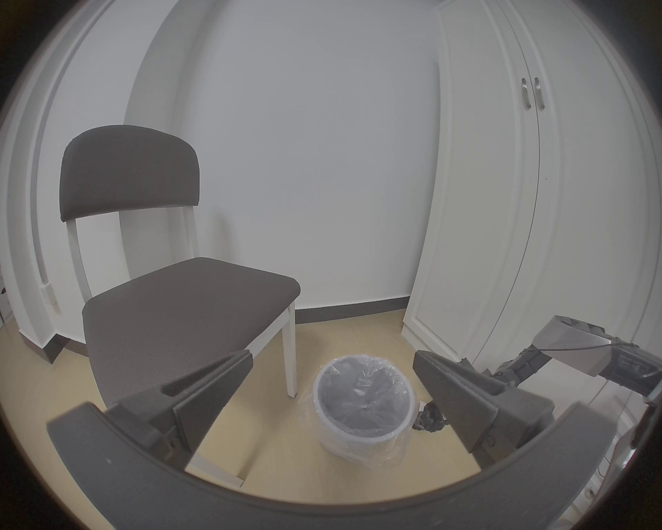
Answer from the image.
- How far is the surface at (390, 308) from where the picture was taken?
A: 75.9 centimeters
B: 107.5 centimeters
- B
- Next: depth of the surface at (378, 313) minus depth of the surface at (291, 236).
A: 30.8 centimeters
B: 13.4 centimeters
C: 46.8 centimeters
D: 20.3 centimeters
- A
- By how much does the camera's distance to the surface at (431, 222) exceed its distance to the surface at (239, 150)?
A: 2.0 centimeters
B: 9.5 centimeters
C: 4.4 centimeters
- B
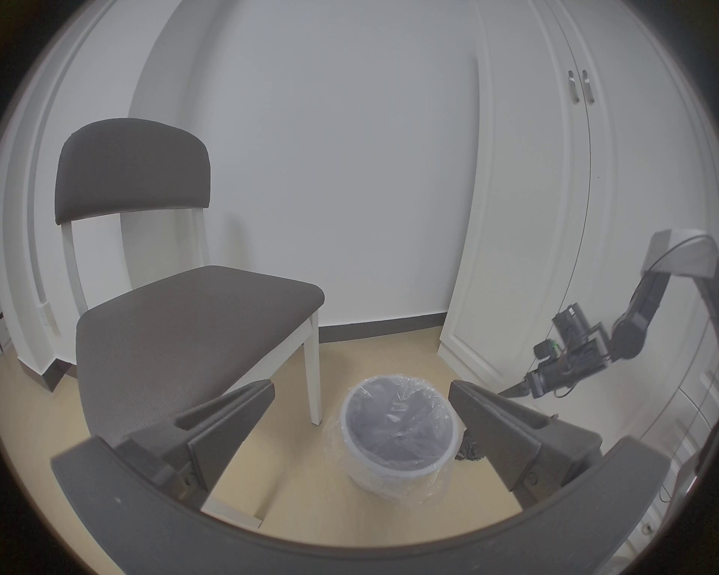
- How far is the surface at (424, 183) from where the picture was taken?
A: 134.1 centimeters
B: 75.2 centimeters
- B
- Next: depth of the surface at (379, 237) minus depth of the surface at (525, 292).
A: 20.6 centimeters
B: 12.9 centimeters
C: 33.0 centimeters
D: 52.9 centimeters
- C
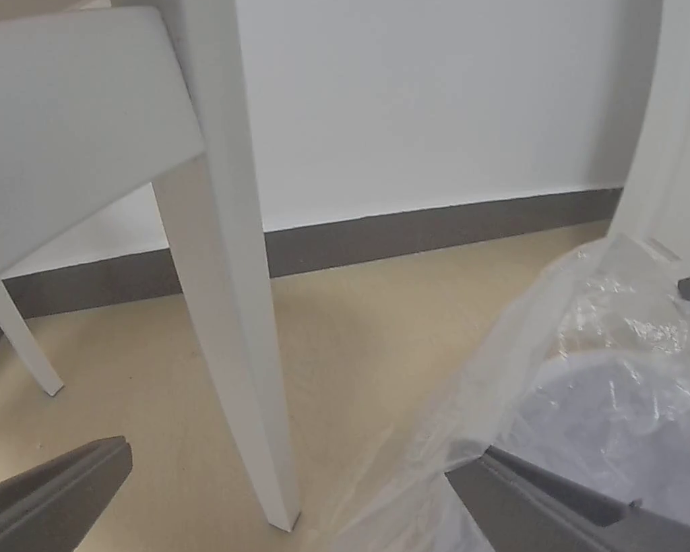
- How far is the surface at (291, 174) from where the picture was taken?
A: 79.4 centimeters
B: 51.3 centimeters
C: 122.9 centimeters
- B
